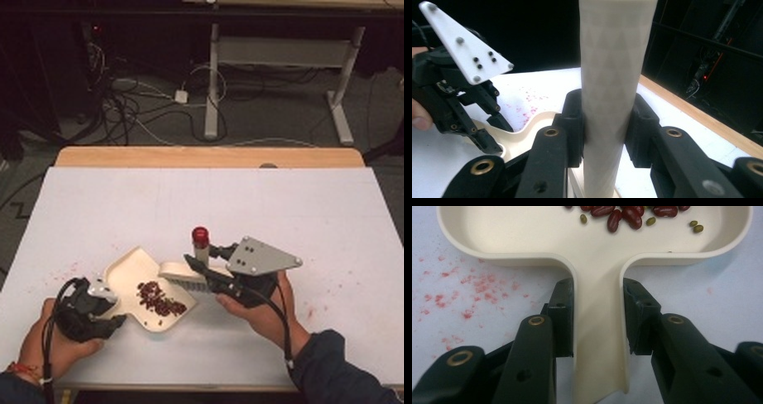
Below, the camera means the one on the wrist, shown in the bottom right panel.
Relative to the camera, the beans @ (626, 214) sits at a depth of 10.7 cm.
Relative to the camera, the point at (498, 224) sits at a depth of 10.8 cm.
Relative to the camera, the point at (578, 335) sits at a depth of 9.5 cm.
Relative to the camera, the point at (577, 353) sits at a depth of 9.4 cm.
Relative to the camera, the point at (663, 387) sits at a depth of 5.9 cm.
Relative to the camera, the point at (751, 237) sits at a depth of 11.6 cm.
